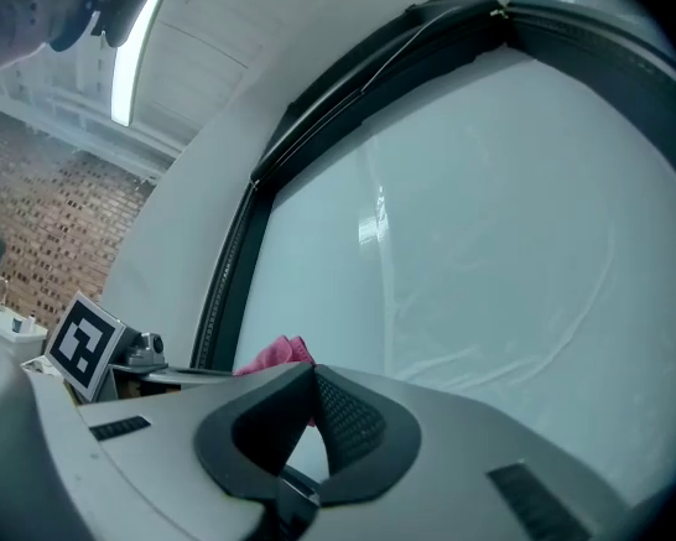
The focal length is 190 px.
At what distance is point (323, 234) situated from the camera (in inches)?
13.73

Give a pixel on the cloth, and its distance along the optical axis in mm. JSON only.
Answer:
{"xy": [276, 355], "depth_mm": 148}

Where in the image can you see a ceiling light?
(135, 46)

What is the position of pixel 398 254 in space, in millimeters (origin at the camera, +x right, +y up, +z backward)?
(75, 20, -230)

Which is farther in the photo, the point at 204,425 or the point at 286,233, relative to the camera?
the point at 286,233

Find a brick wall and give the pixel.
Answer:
(36, 244)

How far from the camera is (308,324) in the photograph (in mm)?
284

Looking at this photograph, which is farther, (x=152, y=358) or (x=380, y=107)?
(x=380, y=107)

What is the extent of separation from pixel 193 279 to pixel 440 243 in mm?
573

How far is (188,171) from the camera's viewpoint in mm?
469

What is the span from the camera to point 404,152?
0.284 meters

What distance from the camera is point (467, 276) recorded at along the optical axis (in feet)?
0.551

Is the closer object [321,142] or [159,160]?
[321,142]

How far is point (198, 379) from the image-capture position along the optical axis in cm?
10.9

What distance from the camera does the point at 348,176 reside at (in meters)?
0.366

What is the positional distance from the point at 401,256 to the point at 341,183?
0.767ft

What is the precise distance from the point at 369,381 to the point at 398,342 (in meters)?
0.118

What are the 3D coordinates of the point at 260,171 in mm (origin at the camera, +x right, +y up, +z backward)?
(-251, 333, -546)

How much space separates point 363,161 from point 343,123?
0.554 feet

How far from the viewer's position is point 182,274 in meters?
0.414
